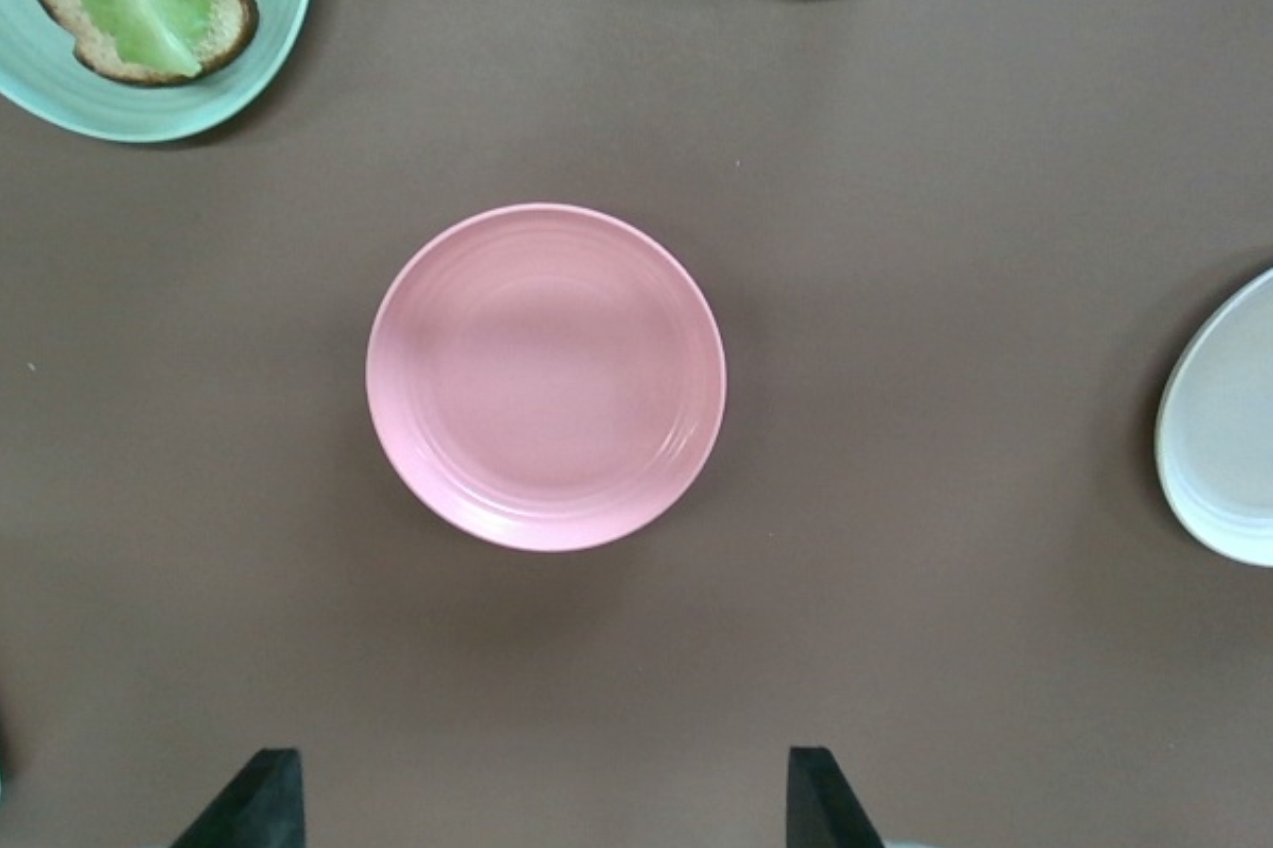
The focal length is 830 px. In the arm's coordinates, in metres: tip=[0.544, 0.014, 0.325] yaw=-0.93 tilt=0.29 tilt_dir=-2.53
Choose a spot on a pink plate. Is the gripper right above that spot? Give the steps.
Pink plate: pixel (545, 377)
Spot straight below the gripper: (584, 352)
Error right in the image ≈ -0.024 m
Error up in the image ≈ -0.015 m
Image right, in the arm's axes = (cos(yaw), sin(yaw)) = (cos(-0.93), sin(-0.93)) = (0.598, -0.802)
Image up, in the arm's axes = (-sin(yaw), cos(yaw)) = (0.802, 0.598)
Move = error right × image right + error up × image up = -0.024 × (0.598, -0.802) + (-0.015) × (0.802, 0.598) = (-0.026, 0.010) m
Target = tip + move = (0.544, 0.014) + (-0.026, 0.010) = (0.518, 0.024) m
Distance to move = √((-0.026)² + 0.010²) = 0.028 m
Lined up (within 0.02 m)? 0.028 ≥ 0.02, so no
